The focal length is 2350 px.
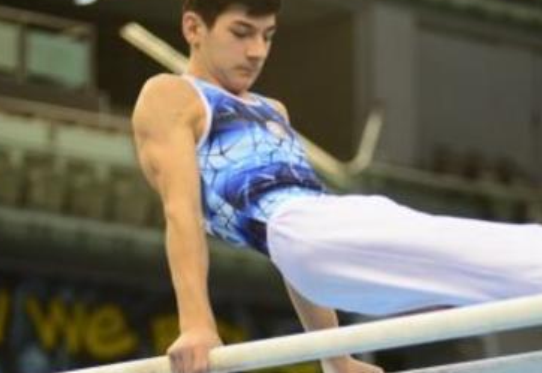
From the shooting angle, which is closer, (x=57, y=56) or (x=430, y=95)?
(x=57, y=56)

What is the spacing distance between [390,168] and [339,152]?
2.32 meters

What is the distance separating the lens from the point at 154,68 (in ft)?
60.1

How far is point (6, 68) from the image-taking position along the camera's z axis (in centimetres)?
1552

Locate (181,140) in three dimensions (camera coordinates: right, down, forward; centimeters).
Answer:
(-20, -10, 518)

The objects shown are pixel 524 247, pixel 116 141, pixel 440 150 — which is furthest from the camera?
pixel 440 150

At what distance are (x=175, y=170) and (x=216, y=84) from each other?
291mm

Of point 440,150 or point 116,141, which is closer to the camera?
point 116,141

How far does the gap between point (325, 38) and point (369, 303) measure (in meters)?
14.8

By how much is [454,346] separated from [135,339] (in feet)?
9.05

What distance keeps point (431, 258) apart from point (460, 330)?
0.32m

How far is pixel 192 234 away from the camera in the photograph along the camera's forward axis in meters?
5.11

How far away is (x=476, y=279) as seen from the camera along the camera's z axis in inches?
191

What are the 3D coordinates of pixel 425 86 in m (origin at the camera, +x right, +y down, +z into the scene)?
(1.34, -0.87, 20.30)

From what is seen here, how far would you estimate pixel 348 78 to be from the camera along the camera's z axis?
1980 cm

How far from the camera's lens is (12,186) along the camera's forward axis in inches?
605

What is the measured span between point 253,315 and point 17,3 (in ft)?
9.96

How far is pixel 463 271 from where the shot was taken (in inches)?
191

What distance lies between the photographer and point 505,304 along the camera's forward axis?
456cm

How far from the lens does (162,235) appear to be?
1634 centimetres

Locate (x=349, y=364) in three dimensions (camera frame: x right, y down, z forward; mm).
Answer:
(178, 403, 5302)

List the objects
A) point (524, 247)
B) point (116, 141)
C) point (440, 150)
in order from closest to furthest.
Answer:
point (524, 247) < point (116, 141) < point (440, 150)

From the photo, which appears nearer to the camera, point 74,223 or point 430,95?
point 74,223
